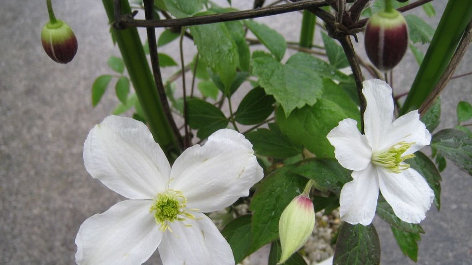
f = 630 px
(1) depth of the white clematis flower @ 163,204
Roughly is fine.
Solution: Estimated at 11 inches.
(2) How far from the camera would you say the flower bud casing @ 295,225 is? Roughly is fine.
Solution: Approximately 10 inches.
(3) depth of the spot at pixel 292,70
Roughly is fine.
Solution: The spot at pixel 292,70 sits about 12 inches away.
